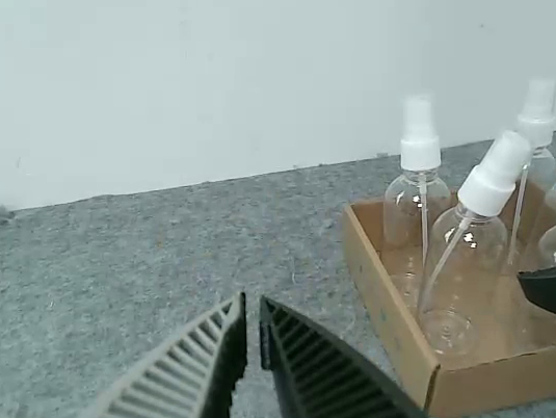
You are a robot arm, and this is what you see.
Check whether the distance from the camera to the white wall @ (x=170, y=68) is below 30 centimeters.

No

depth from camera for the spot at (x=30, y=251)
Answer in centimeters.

Approximately 38.1 centimeters

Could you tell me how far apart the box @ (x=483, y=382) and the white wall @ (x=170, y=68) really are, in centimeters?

Approximately 34.7 centimeters

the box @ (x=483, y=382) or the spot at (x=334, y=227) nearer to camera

The box @ (x=483, y=382)

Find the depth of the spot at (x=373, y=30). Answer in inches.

Approximately 17.0 inches

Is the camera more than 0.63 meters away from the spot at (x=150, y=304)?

No

